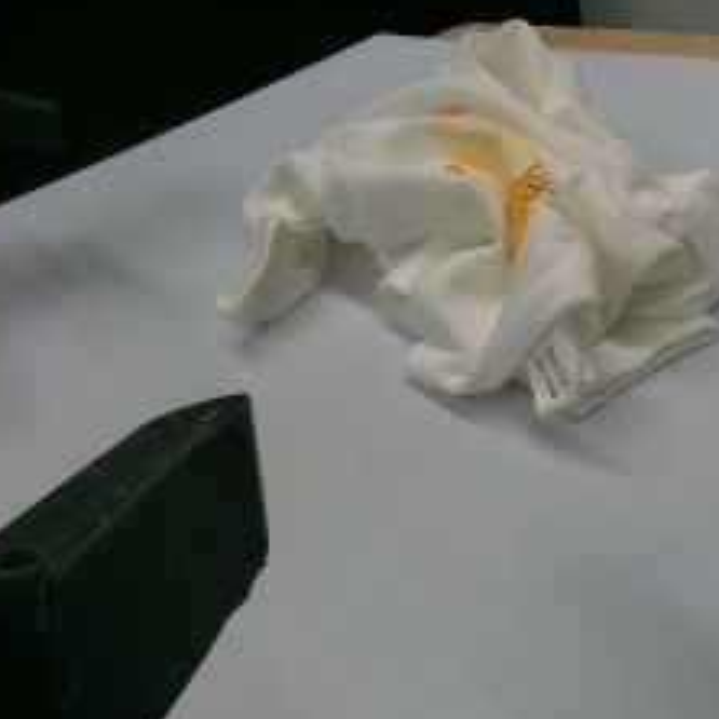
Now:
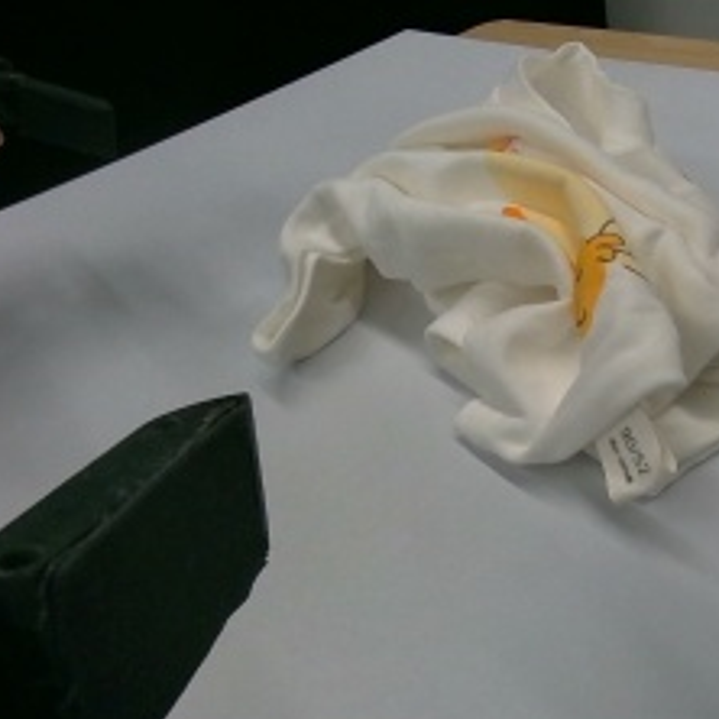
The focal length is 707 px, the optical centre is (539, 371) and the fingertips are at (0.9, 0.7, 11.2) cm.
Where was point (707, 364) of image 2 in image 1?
[631, 298]
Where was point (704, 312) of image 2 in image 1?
[622, 243]
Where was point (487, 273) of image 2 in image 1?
[434, 230]
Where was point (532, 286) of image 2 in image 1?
[476, 241]
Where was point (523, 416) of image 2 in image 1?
[461, 350]
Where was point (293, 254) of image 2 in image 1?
[254, 222]
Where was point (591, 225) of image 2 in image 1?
[519, 170]
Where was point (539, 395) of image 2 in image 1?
[476, 330]
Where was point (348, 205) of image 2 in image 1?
[305, 174]
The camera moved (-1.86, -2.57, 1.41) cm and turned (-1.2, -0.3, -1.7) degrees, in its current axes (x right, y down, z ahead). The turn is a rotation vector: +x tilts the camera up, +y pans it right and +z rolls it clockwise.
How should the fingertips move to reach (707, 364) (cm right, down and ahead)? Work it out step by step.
Same point in image 1: (631, 298)
Lens distortion: small
With the camera's turn undone = (631, 298) rotated by (1.2, 0.3, 1.7) degrees = (637, 286)
Parallax in y = 286 - 364 = -78 px
Pixels from centre = 286 - 371 = -85 px
Depth = (focal length * move down - pixels from centre * move ahead) / parallax = (707 * (-2.57) - (-85) * 1.41) / (-78) = (-1816.99 - (-119.85)) / (-78) = -1697.14 / (-78) = 21.8 cm
Right of the camera = (x - centre x) * depth / focal length = (707 - 539) * 21.8 / 707 = 5.2 cm
Down from the camera = (y - centre y) * depth / focal length = (364 - 371) * 21.8 / 707 = -0.2 cm
Offset = (right, down, depth) - fingertips = (5.2, -0.2, 21.8) - (0.9, 0.7, 11.2) = (4.3, -0.9, 10.6) cm
Between the fingers? no
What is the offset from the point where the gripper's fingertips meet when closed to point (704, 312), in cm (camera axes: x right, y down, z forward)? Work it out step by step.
Same point in image 1: (622, 243)
Lens distortion: small
With the camera's turn undone = (622, 243) rotated by (1.2, 0.3, 1.7) degrees = (630, 230)
Parallax in y = 230 - 312 = -82 px
Pixels from centre = 230 - 371 = -141 px
Depth = (focal length * move down - pixels from centre * move ahead) / parallax = (707 * (-2.57) - (-141) * 1.41) / (-82) = (-1816.99 - (-198.81)) / (-82) = -1618.18 / (-82) = 19.7 cm
Right of the camera = (x - centre x) * depth / focal length = (704 - 539) * 19.7 / 707 = 4.6 cm
Down from the camera = (y - centre y) * depth / focal length = (312 - 371) * 19.7 / 707 = -1.6 cm
Offset = (right, down, depth) - fingertips = (4.6, -1.6, 19.7) - (0.9, 0.7, 11.2) = (3.7, -2.3, 8.5) cm
Between the fingers? no
